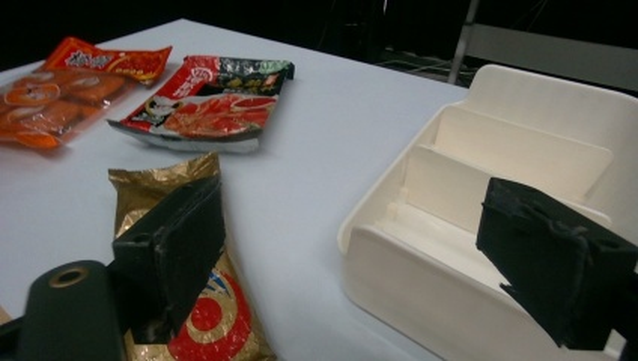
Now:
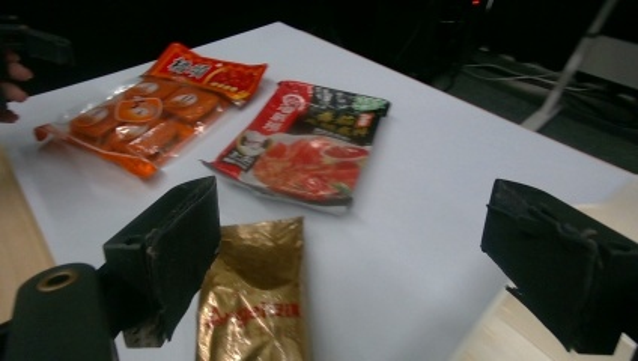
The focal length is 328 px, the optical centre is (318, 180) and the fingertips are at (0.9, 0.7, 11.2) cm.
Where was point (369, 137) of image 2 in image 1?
[276, 91]
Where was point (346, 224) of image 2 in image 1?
[260, 160]
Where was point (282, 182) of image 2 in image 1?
[193, 129]
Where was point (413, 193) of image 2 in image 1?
[320, 130]
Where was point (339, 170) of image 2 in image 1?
[248, 113]
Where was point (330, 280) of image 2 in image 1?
[249, 203]
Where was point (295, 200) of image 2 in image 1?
[208, 141]
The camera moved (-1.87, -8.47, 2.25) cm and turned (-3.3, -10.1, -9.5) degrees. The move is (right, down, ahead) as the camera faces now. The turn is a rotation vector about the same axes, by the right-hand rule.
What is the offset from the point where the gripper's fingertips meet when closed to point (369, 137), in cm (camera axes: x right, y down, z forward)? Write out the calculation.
Same point in image 1: (276, 91)
Lens distortion: small
With the camera's turn undone = (276, 91) rotated by (3.3, 10.1, 9.5) degrees = (351, 70)
Shift in y = 70 - 137 = -67 px
Pixels from centre = 70 - 180 = -110 px
Depth = (focal length * move down - pixels from centre * move ahead) / shift = (328 * (-8.47) - (-110) * 2.25) / (-67) = (-2778.16 - (-247.5)) / (-67) = -2530.66 / (-67) = 37.8 cm
Right of the camera = (x - centre x) * depth / focal length = (369 - 318) * 37.8 / 328 = 5.9 cm
Down from the camera = (y - centre y) * depth / focal length = (137 - 180) * 37.8 / 328 = -5.0 cm
Offset = (right, down, depth) - fingertips = (5.9, -5.0, 37.8) - (0.9, 0.7, 11.2) = (5.0, -5.7, 26.6) cm
Between the fingers? no
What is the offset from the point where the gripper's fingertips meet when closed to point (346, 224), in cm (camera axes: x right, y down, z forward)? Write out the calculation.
Same point in image 1: (260, 160)
Lens distortion: small
With the camera's turn undone = (260, 160) rotated by (3.3, 10.1, 9.5) degrees = (324, 137)
Shift in y = 137 - 224 = -87 px
Pixels from centre = 137 - 180 = -43 px
Depth = (focal length * move down - pixels from centre * move ahead) / shift = (328 * (-8.47) - (-43) * 2.25) / (-87) = (-2778.16 - (-96.75)) / (-87) = -2681.41 / (-87) = 30.8 cm
Right of the camera = (x - centre x) * depth / focal length = (346 - 318) * 30.8 / 328 = 2.6 cm
Down from the camera = (y - centre y) * depth / focal length = (224 - 180) * 30.8 / 328 = 4.1 cm
Offset = (right, down, depth) - fingertips = (2.6, 4.1, 30.8) - (0.9, 0.7, 11.2) = (1.7, 3.4, 19.6) cm
Between the fingers? no
